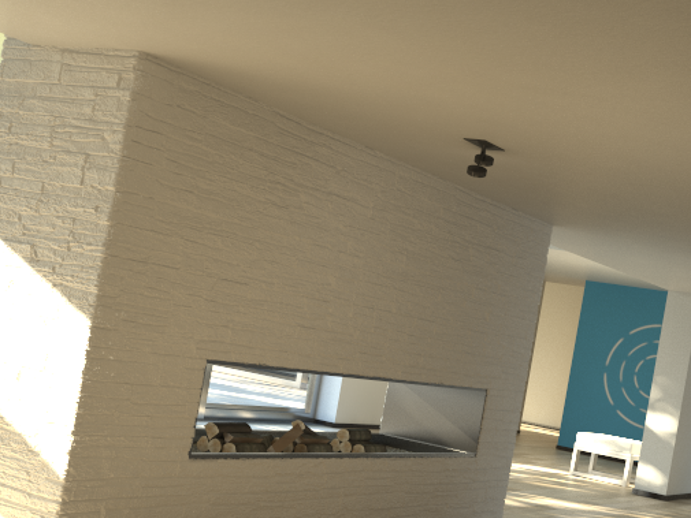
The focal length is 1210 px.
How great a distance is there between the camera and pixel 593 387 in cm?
1504

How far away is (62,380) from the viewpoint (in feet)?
14.7

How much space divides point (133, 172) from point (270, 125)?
80cm

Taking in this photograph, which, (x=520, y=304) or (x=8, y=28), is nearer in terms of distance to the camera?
(x=8, y=28)

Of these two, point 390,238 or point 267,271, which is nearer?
point 267,271

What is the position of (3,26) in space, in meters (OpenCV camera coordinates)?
(-1.20, -0.82, 4.54)

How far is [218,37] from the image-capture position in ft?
13.2

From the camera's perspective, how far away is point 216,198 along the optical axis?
493cm

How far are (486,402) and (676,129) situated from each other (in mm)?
3359

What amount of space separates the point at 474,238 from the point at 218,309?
215 cm

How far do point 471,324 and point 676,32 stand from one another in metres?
4.02

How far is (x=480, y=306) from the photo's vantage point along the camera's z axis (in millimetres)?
6897

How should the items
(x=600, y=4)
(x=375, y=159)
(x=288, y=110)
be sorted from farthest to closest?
1. (x=375, y=159)
2. (x=288, y=110)
3. (x=600, y=4)

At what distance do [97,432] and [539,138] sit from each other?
1990mm

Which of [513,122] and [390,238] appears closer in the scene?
[513,122]

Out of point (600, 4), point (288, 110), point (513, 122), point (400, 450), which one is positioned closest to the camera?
point (600, 4)

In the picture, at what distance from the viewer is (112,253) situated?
4490 mm

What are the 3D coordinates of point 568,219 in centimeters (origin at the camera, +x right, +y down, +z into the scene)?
(131, -24, 710)

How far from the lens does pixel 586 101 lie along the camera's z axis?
12.7ft

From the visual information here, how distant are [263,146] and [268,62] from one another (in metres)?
0.90

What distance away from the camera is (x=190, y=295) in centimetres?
485

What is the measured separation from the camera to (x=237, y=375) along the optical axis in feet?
39.5

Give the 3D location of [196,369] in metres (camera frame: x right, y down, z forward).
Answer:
(-0.59, 0.45, 4.93)
